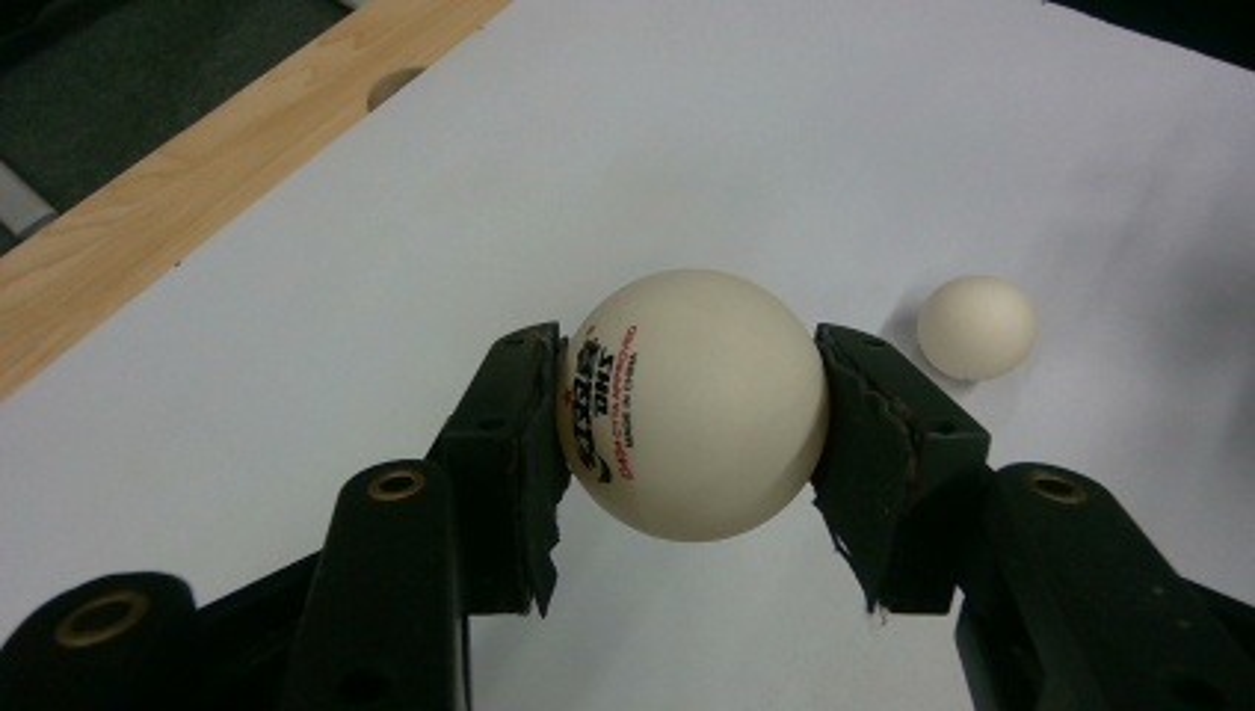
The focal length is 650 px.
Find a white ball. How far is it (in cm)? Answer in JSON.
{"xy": [978, 318], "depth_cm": 22.6}
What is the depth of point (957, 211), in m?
0.294
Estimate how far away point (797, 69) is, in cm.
34.0
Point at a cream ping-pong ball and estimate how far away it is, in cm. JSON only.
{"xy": [691, 383], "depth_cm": 7.1}
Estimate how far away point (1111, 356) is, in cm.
25.8
